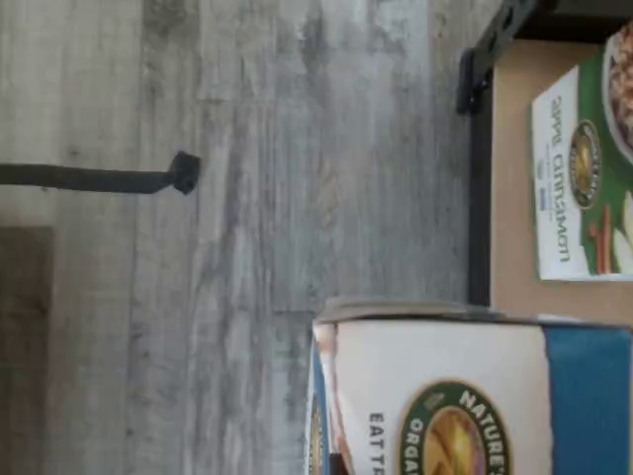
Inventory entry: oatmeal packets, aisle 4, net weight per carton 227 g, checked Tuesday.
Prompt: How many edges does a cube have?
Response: A cube has twelve edges.

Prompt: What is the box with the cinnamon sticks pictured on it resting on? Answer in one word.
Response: Shelf

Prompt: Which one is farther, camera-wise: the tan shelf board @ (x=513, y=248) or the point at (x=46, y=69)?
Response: point at (x=46, y=69)

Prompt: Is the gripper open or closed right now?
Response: The gripper's jaws aren't clearly visible in this view, so I can't tell whether it is open or closed.

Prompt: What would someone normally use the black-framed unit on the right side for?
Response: It is normally used for storing or displaying items off the floor.

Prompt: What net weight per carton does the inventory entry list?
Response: 227 g

